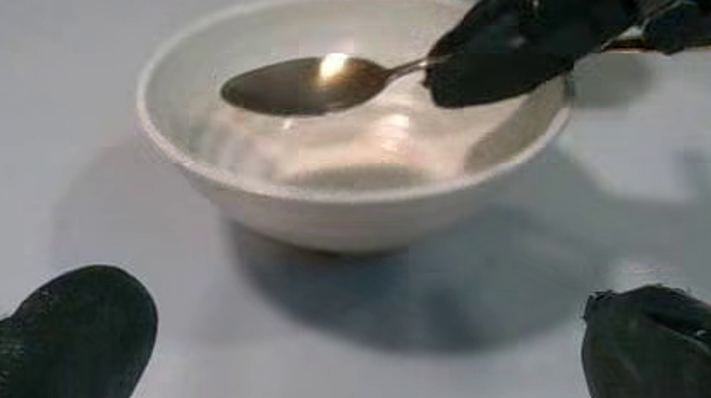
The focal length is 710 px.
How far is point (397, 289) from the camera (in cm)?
27.9
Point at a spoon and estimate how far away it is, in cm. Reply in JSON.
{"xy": [308, 86], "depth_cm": 31.5}
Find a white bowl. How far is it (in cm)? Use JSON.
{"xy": [376, 175], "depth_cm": 31.6}
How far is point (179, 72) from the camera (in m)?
0.298
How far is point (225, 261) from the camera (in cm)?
29.5
